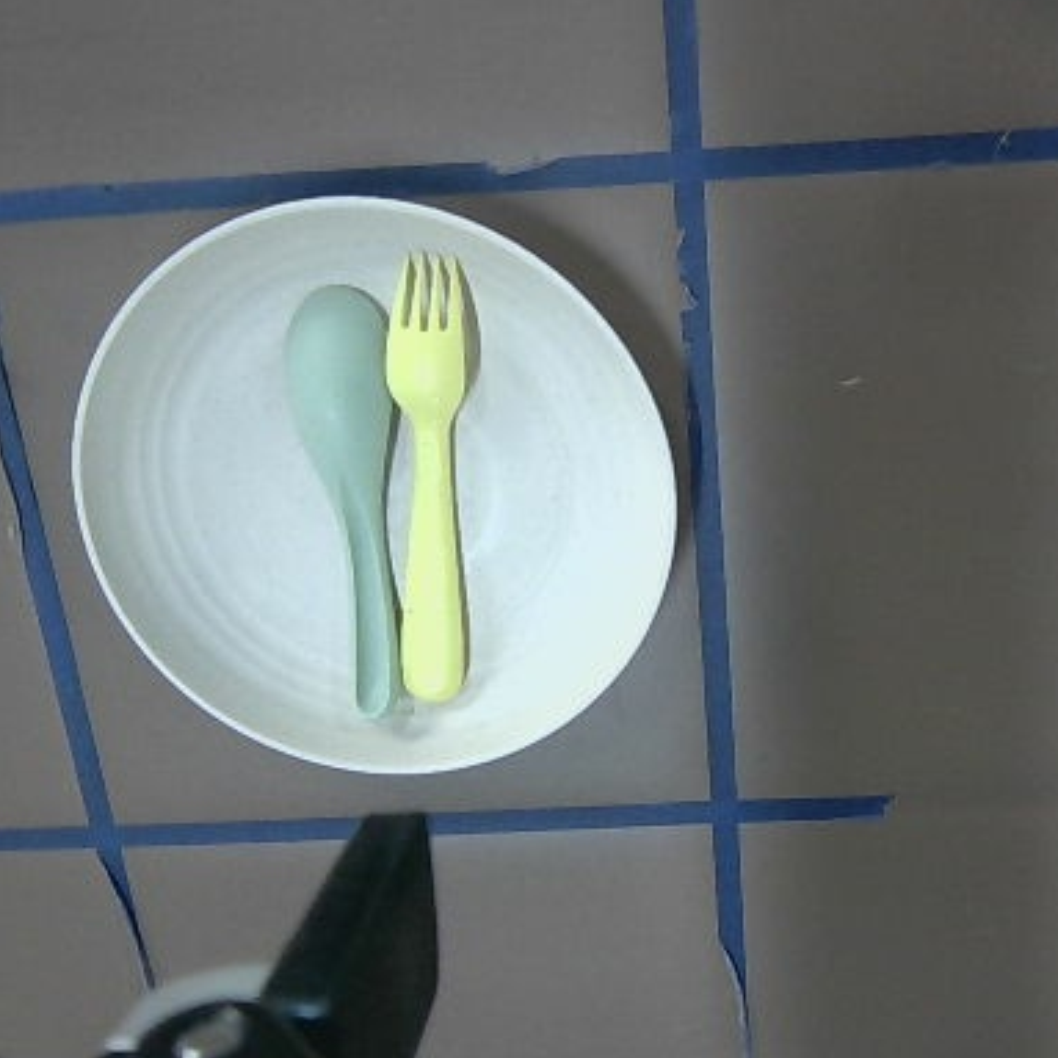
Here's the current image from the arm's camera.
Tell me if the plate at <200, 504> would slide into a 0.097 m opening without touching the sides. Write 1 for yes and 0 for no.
0
